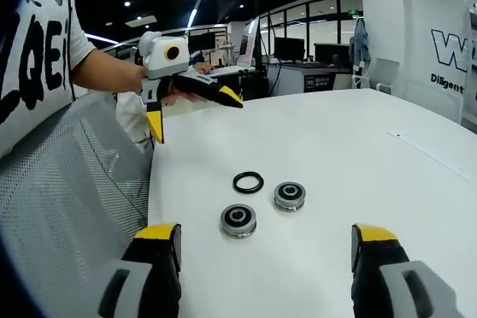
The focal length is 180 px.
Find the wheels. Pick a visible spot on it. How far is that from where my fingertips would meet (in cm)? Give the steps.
Where the fingertips would meet: at (265, 225), depth ≈ 12.5 cm
Wheels: at (237, 220), depth ≈ 18.9 cm
Ahead = object depth - fingertip depth = 18.9 - 12.5 = 6.4 cm
Right of the fingertips ≈ -3.0 cm
Down from the fingertips ≈ 2.6 cm
Total distance = sqrt(ahead^2 + right^2 + down^2) = sqrt(6.4^2 + (-3.0)^2 + 2.6^2) = 7.5 cm
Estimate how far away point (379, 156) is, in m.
0.318
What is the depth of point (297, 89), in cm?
213.7
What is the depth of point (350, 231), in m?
0.182
